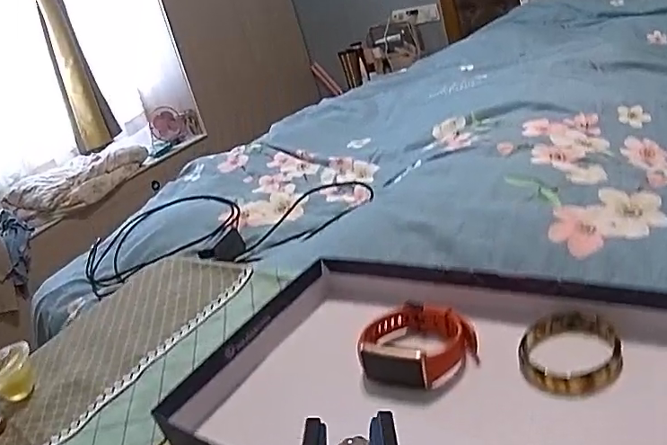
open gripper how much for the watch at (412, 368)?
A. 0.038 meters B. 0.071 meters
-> B
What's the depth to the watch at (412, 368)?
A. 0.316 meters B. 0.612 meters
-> A
